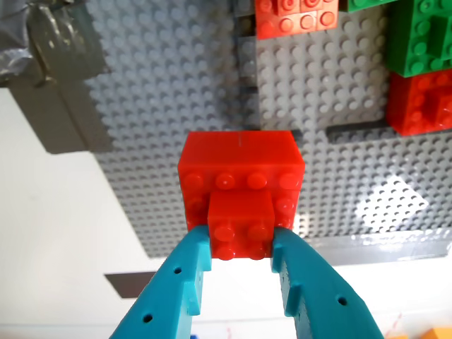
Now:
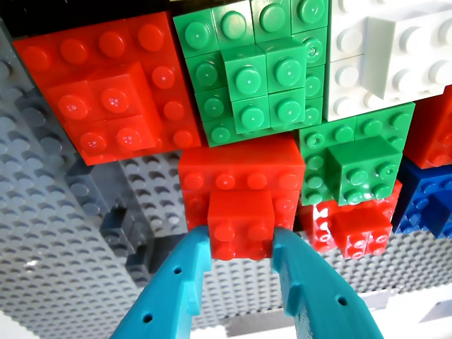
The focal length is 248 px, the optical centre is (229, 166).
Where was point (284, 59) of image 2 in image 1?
out of view
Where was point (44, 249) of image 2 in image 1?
[177, 135]
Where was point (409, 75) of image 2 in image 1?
out of view
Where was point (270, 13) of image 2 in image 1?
out of view
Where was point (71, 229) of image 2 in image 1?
[202, 117]
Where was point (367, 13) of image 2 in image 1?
out of view
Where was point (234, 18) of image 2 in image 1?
out of view
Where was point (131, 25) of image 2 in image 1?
out of view
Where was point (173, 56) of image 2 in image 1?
out of view
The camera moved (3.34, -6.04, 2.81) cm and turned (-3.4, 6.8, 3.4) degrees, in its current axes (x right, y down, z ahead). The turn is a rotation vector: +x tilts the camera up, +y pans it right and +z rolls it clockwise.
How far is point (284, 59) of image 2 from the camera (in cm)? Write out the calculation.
Same point in image 1: out of view, so can't triangulate
Depth ≈ 4.6 cm
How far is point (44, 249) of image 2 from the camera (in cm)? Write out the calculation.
Same point in image 1: (177, 135)
Lens distortion: small
Corrected for the turn = (177, 135) rotated by (3.4, -6.8, -3.4) degrees = (142, 123)
Shift in y = 123 − 249 = -126 px
Pixels from centre = 123 − 166 = -43 px
Depth = (focal length × move down − pixels from centre × move ahead) ÷ shift = (248 × (-6.04) − (-43) × 2.81) ÷ (-126) = (-1497.92 − (-120.83)) ÷ (-126) = -1377.09 ÷ (-126) = 10.9 cm
